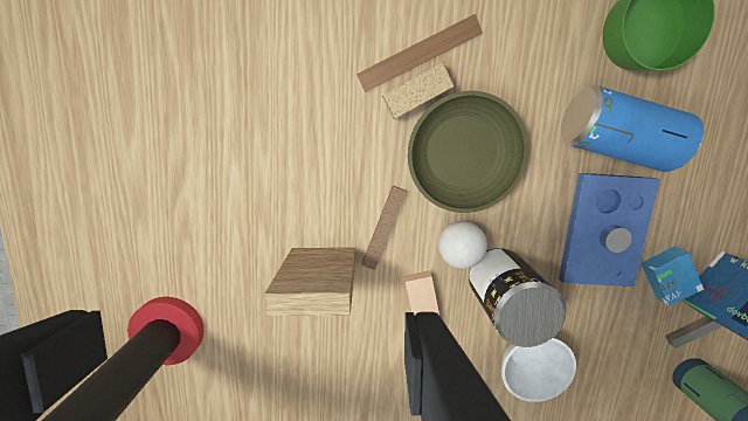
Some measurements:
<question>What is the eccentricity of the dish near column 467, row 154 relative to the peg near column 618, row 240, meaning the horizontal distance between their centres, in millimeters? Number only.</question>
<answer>216</answer>
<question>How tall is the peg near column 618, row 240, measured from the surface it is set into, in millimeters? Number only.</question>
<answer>13</answer>
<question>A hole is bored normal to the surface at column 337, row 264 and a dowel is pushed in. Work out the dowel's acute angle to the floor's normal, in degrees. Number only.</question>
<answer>90</answer>
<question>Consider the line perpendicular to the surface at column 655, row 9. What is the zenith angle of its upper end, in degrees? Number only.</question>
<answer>0</answer>
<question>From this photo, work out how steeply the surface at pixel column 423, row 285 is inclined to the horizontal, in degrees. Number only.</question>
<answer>0</answer>
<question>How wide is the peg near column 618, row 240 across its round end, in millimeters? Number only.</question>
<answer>31</answer>
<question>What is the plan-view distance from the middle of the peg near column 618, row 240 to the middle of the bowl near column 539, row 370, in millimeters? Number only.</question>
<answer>185</answer>
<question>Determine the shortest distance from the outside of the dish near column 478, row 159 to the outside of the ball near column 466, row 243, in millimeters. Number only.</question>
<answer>12</answer>
